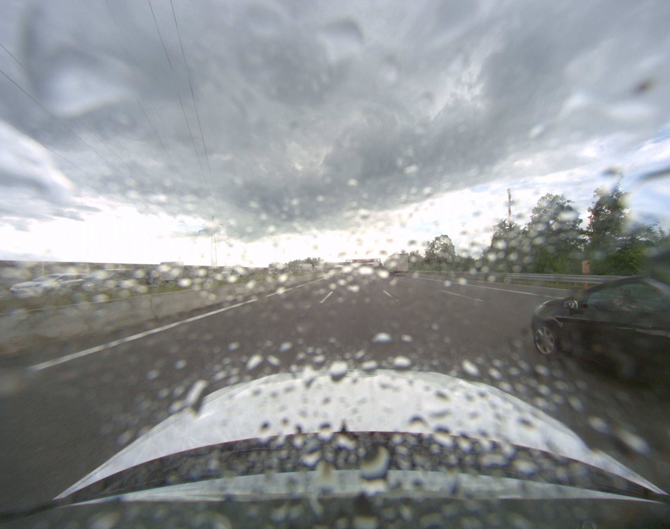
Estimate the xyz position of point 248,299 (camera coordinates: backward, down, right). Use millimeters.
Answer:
(-14642, 1831, -4484)

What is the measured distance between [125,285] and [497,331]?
15.1m

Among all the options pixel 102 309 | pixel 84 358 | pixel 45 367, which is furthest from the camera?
pixel 102 309

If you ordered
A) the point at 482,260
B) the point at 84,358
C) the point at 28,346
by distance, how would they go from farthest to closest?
the point at 482,260 → the point at 28,346 → the point at 84,358

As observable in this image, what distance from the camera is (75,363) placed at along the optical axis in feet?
16.4

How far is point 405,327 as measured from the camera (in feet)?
22.1

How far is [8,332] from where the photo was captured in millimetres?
5524

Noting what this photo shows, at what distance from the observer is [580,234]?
3397cm

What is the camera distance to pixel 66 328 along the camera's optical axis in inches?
257

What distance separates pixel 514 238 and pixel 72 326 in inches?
1521

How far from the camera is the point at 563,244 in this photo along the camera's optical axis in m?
34.7

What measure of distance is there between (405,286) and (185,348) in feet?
59.8

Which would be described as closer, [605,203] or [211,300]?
[211,300]

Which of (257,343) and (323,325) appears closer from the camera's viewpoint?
(257,343)

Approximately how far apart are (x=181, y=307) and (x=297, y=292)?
28.4ft

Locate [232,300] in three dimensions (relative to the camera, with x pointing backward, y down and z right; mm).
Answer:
(-14243, 1841, -5178)

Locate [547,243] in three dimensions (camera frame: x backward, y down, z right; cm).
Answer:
(-3548, -276, 2910)

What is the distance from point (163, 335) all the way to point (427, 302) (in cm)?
927

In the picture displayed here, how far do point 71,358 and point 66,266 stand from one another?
3949 centimetres

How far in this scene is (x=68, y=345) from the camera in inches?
244

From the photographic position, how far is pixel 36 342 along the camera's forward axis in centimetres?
586

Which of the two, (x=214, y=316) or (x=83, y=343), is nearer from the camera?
(x=83, y=343)

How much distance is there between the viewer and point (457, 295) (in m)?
14.2
